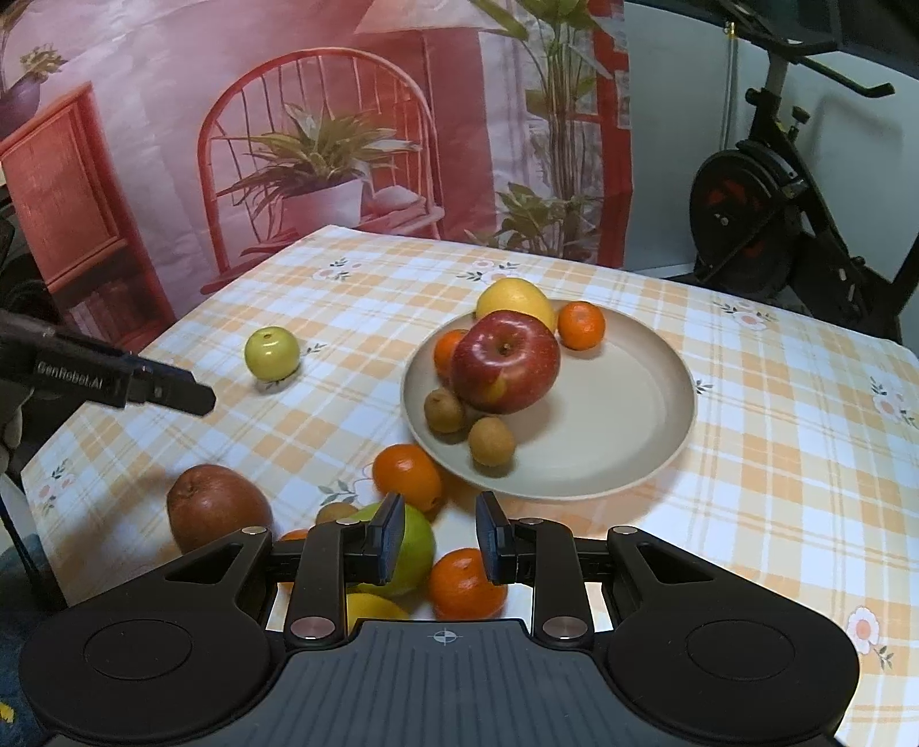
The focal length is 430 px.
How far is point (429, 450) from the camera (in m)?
0.238
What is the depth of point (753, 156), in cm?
81.0
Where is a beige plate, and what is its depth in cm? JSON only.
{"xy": [632, 414], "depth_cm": 26.7}
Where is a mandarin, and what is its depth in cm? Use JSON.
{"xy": [467, 584], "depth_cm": 17.7}
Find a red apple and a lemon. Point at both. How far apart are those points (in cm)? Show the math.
Red apple: at (506, 362), depth ~ 24.1 cm
Lemon: at (517, 299), depth ~ 29.5 cm
Gap across the image ~ 5.3 cm
Depth gap = 29.5 - 24.1 = 5.4 cm
Straight-line distance = sqrt(gap across the image**2 + depth gap**2) = sqrt(5.3**2 + 5.4**2) = 7.6 cm
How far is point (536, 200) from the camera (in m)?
0.818
